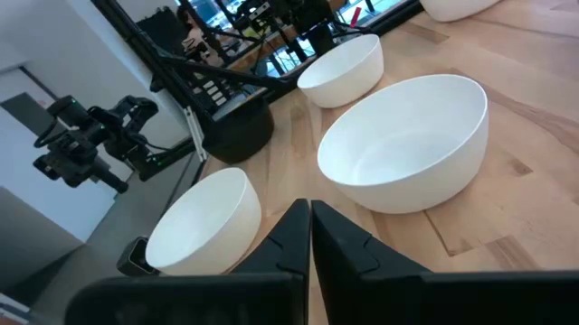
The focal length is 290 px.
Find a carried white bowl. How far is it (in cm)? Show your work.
Pixel: (342, 75)
Edges: (309, 97), (381, 49)
Span in pixels = √((381 - 309)² + (97 - 49)²) = 87 px
Real span ≈ 13.8 cm
Depth = focal length · real span / span in pixels = 290 · 13.8 / 87 = 46.0 cm
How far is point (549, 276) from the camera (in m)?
0.037
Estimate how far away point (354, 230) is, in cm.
7.9
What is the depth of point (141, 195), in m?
3.696
